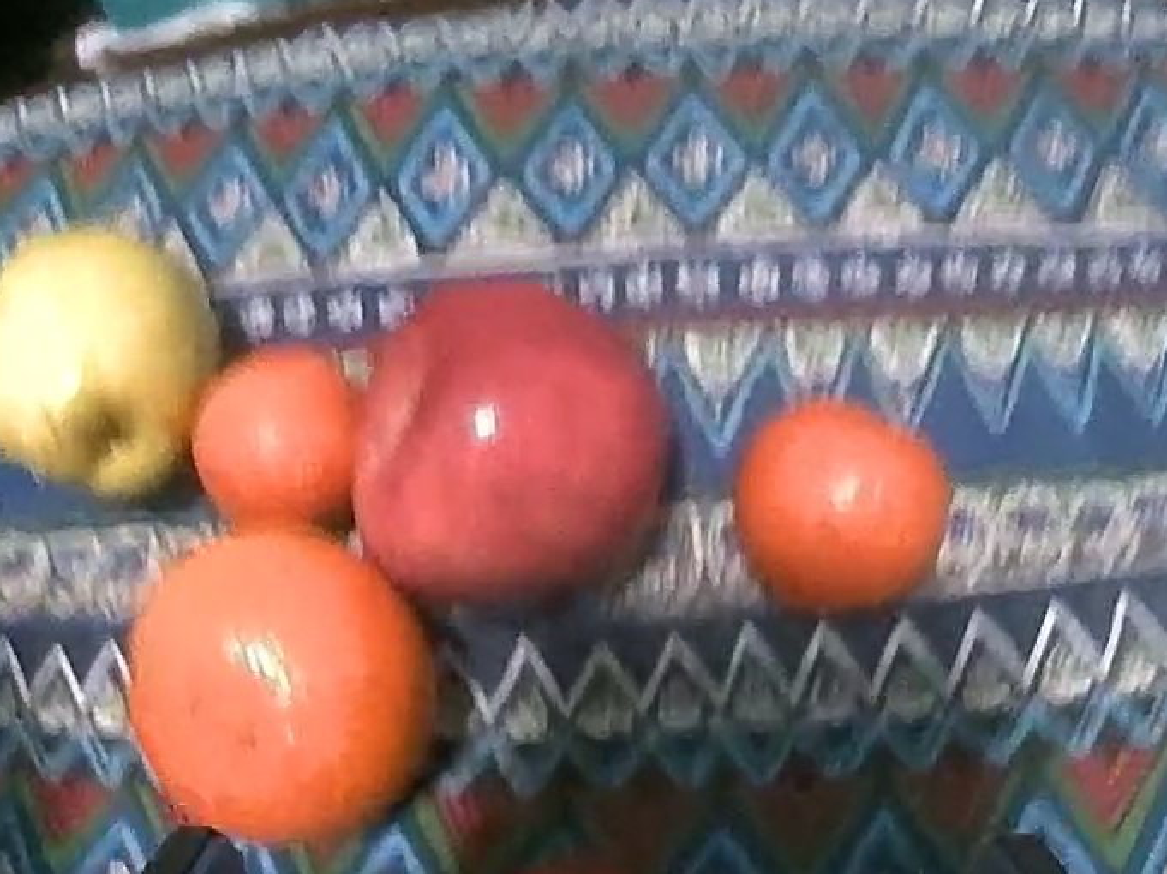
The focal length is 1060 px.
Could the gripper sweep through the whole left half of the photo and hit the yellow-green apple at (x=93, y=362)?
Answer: yes
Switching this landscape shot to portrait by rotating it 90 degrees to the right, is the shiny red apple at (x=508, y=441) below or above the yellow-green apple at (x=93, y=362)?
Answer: below
